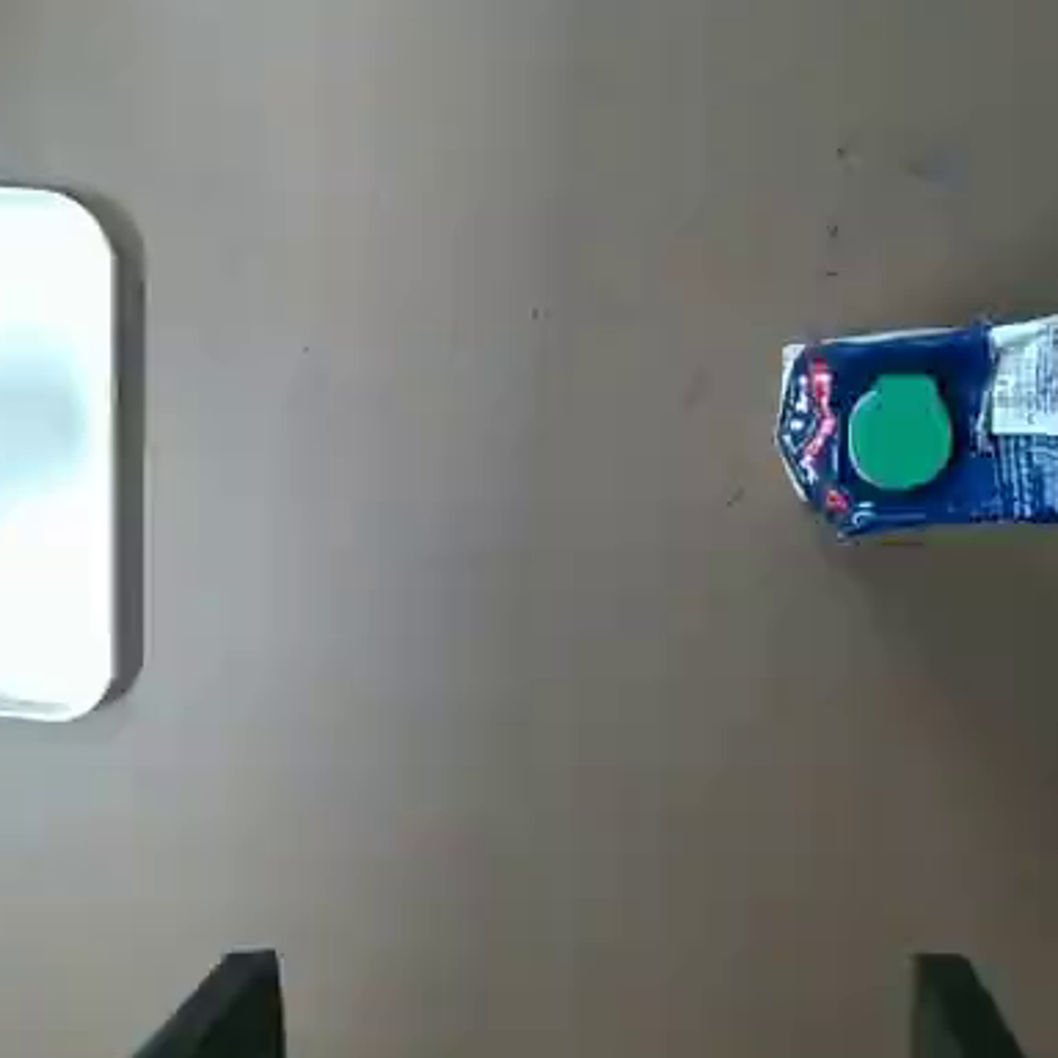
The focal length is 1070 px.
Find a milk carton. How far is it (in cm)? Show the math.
Location: (916, 431)
Endpoints: (914, 332), (931, 524)
Size in the image = √((931 - 914)² + (524 - 332)²) = 193 px
True size ≈ 6.1 cm
Distance from the camera = focal length × true size / size in the image = 1070 × 6.1 / 193 = 33.8 cm
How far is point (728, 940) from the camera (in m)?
0.57
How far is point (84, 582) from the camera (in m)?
0.54
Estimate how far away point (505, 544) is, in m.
0.54
